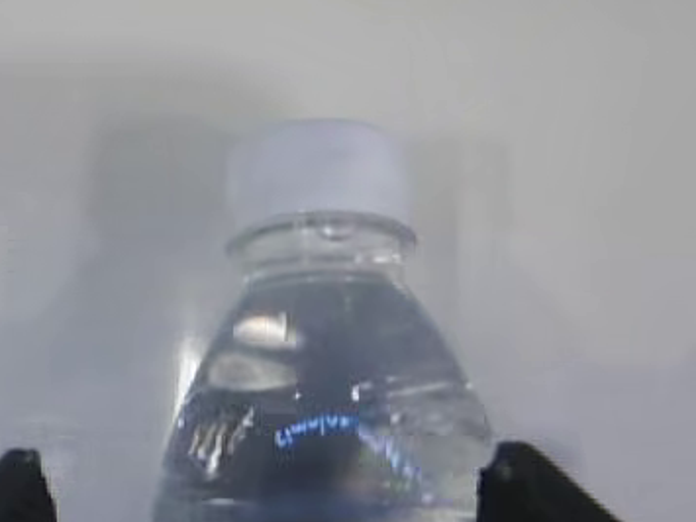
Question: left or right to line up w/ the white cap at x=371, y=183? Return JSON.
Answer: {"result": "right"}

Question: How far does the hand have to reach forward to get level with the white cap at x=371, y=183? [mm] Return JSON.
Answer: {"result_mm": 87}

